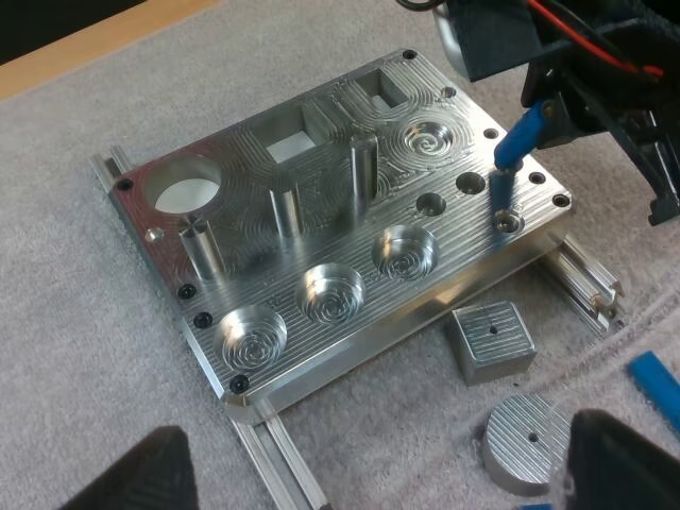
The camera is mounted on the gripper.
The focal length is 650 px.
If this camera image were flipped horizontally twice, which side of the cylinder at (199,243) would the small square aluminium block at (494,347) be on: right or left? right
When the round ribbed aluminium disc is dragged toward the photo's centre, which side of it leads, right or left? left
To drag the round ribbed aluminium disc away from the centre of the photo, which way should it be pulled, left or right? right
Sweeping the cylinder at (199,243) away from the small square aluminium block at (494,347) means moving it which way in the image, left or right? left
Cutting away the image from the bottom up, is the round ribbed aluminium disc gone before the cylinder at (199,243)? yes
If a list named the cylinder at (199,243) as the compact one and the machined aluminium fixture plate at (347,225) as the bulky one, would the list contain an error? no
